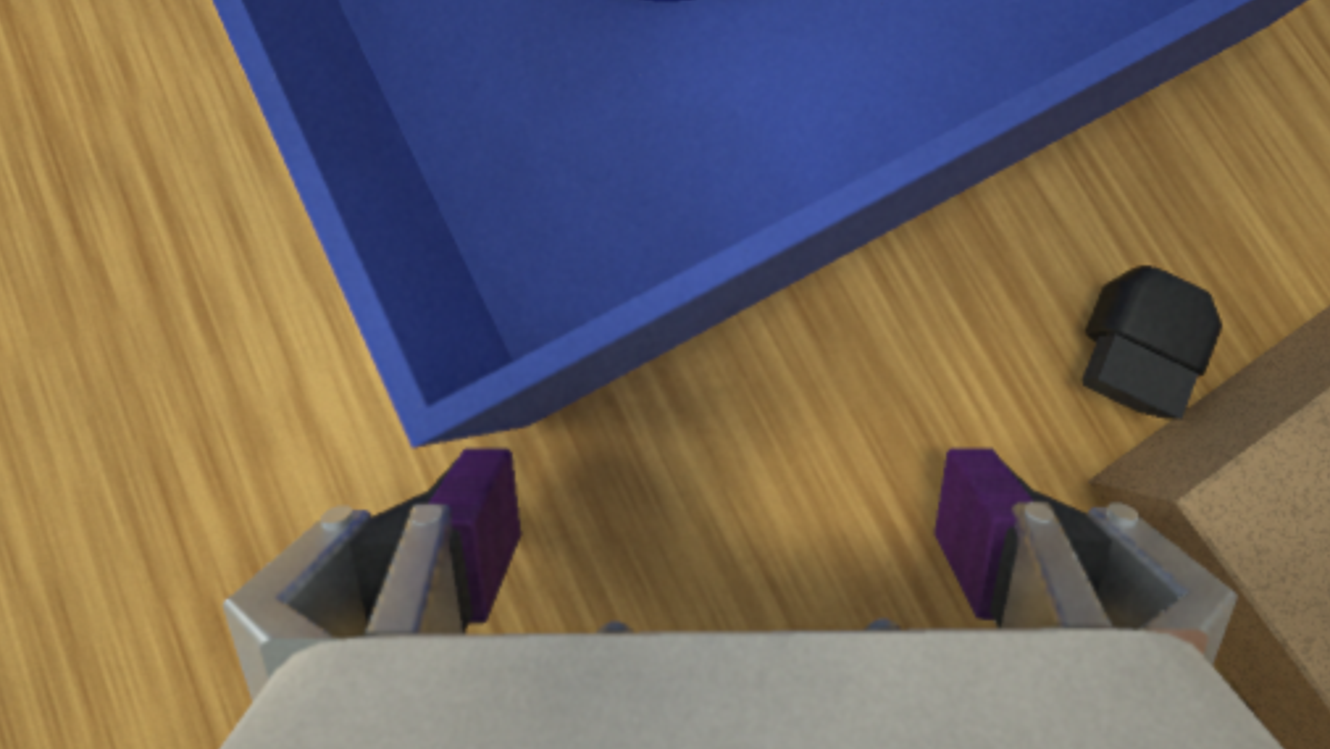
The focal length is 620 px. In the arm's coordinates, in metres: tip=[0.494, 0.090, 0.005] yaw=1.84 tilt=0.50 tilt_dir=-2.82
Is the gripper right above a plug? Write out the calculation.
Plug: pixel (1149, 340)
Going straight down, the gripper lands at: (730, 487)
Offset right in the picture ≈ 0.090 m
Offset up in the picture ≈ 0.032 m
Picture right, in the arm's axes = (cos(yaw), sin(yaw)) = (cos(1.84), sin(1.84)) = (-0.266, 0.964)
Picture up, in the arm's axes = (-sin(yaw), cos(yaw)) = (-0.964, -0.266)
Move = offset right * picture right + offset up * picture up = 0.090 * (-0.266, 0.964) + 0.032 * (-0.964, -0.266) = (-0.055, 0.078) m
New position = tip + move = (0.494, 0.090) + (-0.055, 0.078) = (0.439, 0.168) m
Length of the move = sqrt((-0.055)^2 + 0.078^2) = 0.095 m
Lined up (within 0.02 m)? 0.095 >= 0.02, so no
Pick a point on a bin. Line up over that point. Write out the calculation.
Bin: pixel (876, 1)
Going straight down, the gripper lands at: (730, 487)
Offset right in the picture ≈ 0.037 m
Offset up in the picture ≈ 0.119 m
Picture right, in the arm's axes = (cos(yaw), sin(yaw)) = (cos(1.84), sin(1.84)) = (-0.266, 0.964)
Picture up, in the arm's axes = (-sin(yaw), cos(yaw)) = (-0.964, -0.266)
Move = offset right * picture right + offset up * picture up = 0.037 * (-0.266, 0.964) + 0.119 * (-0.964, -0.266) = (-0.125, 0.004) m
New position = tip + move = (0.494, 0.090) + (-0.125, 0.004) = (0.369, 0.094) m
Length of the move = sqrt((-0.125)^2 + 0.004^2) = 0.125 m
Lined up before the move (within 0.02 m)? 0.125 >= 0.02, so no
